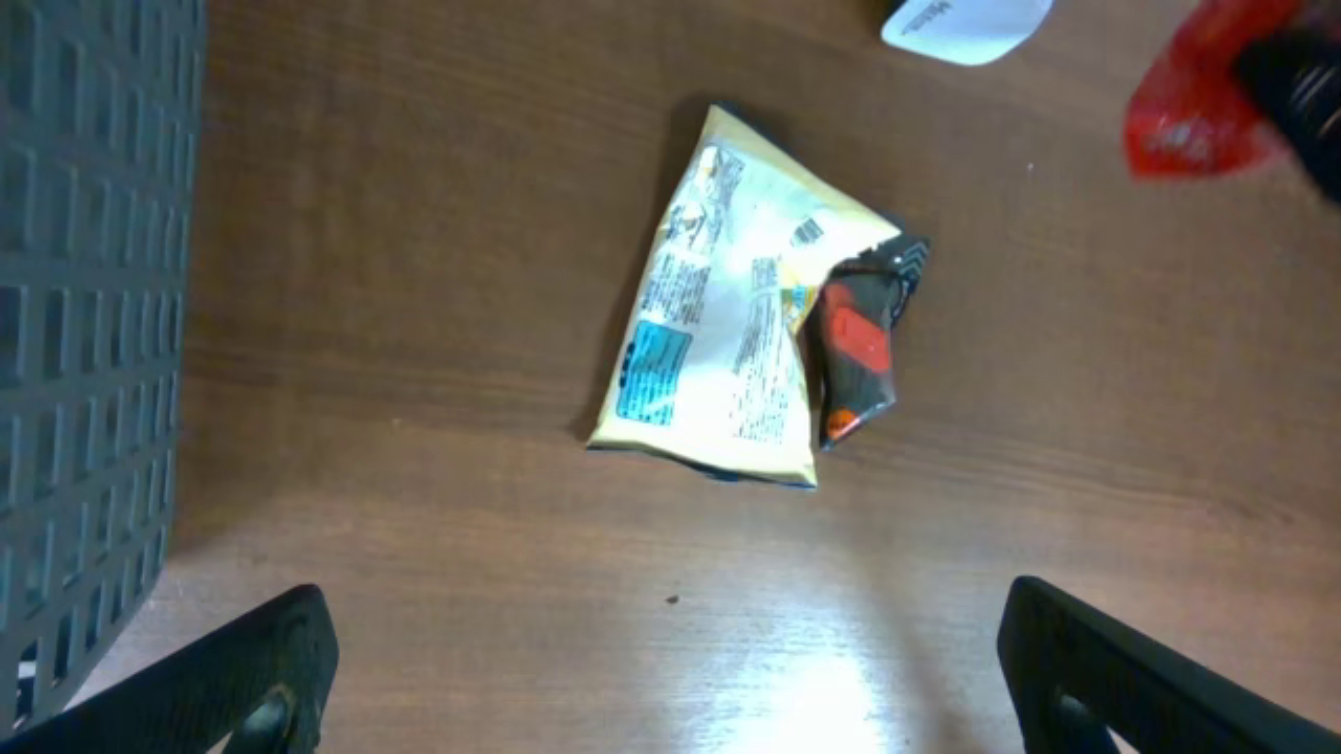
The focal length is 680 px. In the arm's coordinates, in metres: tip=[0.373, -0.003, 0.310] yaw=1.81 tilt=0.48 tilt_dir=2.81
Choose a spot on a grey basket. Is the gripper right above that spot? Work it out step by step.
Grey basket: at (99, 55)
Spot straight below the gripper: (524, 401)
Gap right in the image ≈ -0.147 m
Gap up in the image ≈ 0.131 m
Image right, in the arm's axes = (cos(yaw), sin(yaw)) = (cos(1.81), sin(1.81)) = (-0.237, 0.972)
Image up, in the arm's axes = (-sin(yaw), cos(yaw)) = (-0.972, -0.237)
Move = gap right · image right + gap up · image up = -0.147 · (-0.237, 0.972) + 0.131 · (-0.972, -0.237) = (-0.092, -0.174) m
New position = tip + move = (0.373, -0.003) + (-0.092, -0.174) = (0.281, -0.177) m
Length of the move = √((-0.092)² + (-0.174)²) = 0.197 m
Lined up (within 0.02 m)? 0.197 ≥ 0.02, so no
